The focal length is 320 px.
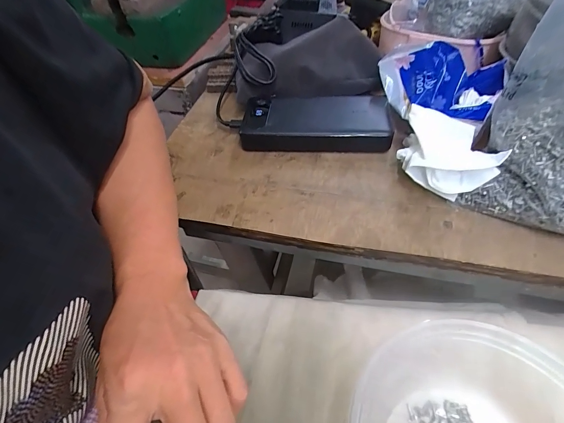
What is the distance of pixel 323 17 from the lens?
1.348ft

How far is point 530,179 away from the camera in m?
0.243

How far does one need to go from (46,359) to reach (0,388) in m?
0.021

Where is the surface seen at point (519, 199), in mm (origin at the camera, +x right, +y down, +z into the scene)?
(185, -9, 249)

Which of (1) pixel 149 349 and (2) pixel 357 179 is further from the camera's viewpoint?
(2) pixel 357 179

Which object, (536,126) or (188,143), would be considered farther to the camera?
(188,143)

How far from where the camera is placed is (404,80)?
338 mm

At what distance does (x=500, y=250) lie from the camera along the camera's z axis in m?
0.248

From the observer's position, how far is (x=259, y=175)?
1.045 ft

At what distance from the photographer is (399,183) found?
29.8 centimetres

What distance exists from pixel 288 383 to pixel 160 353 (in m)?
0.091

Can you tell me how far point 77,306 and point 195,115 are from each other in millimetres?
276

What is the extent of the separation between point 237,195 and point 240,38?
199 millimetres

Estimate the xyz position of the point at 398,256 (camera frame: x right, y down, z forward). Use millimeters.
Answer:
(93, 36, 256)

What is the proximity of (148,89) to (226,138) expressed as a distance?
9.6cm

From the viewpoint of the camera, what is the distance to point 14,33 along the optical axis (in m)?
0.155

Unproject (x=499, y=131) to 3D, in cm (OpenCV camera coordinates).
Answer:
(18.6, -6.9, 27.4)

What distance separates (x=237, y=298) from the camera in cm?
27.1

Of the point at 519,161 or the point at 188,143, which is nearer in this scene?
the point at 519,161

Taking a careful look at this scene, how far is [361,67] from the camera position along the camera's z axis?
39.1 cm

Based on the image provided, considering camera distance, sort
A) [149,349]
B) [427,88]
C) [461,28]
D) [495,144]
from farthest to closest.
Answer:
[461,28] > [427,88] > [495,144] > [149,349]

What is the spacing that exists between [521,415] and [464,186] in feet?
0.529

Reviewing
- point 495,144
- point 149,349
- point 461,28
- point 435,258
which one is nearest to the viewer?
point 149,349
